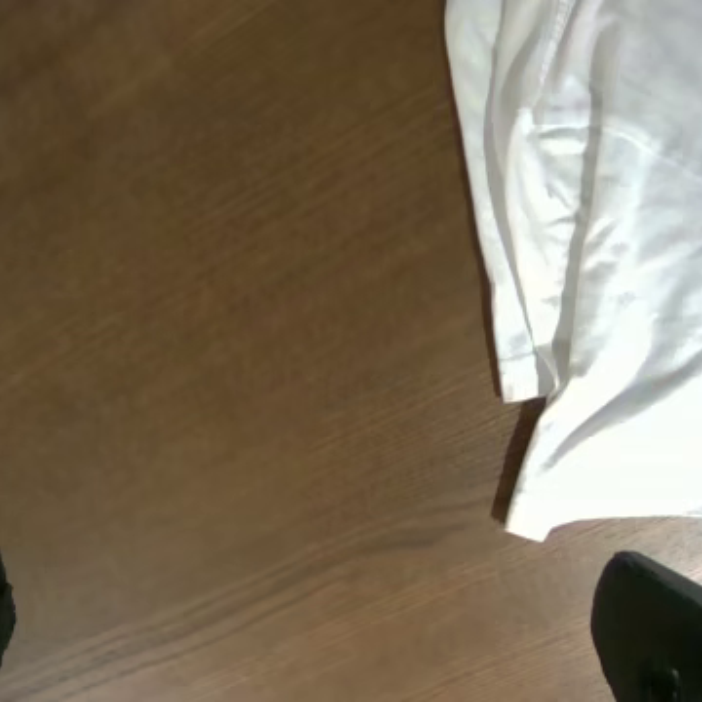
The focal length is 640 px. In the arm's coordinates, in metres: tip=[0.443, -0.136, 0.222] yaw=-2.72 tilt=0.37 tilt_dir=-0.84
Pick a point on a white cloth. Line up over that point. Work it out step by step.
White cloth: pixel (701, 133)
Where the gripper would land: (357, 381)
Gap right in the image ≈ 0.154 m
Gap up in the image ≈ 0.117 m
Image right, in the arm's axes = (cos(yaw), sin(yaw)) = (cos(-2.72), sin(-2.72)) = (-0.912, -0.409)
Image up, in the arm's axes = (-sin(yaw), cos(yaw)) = (0.409, -0.912)
Move = gap right · image right + gap up · image up = 0.154 · (-0.912, -0.409) + 0.117 · (0.409, -0.912) = (-0.093, -0.170) m
New position = tip + move = (0.443, -0.136) + (-0.093, -0.170) = (0.350, -0.306) m
Length of the move = √((-0.093)² + (-0.170)²) = 0.194 m
Lined up before moving (within 0.02 m)? 0.194 ≥ 0.02, so no
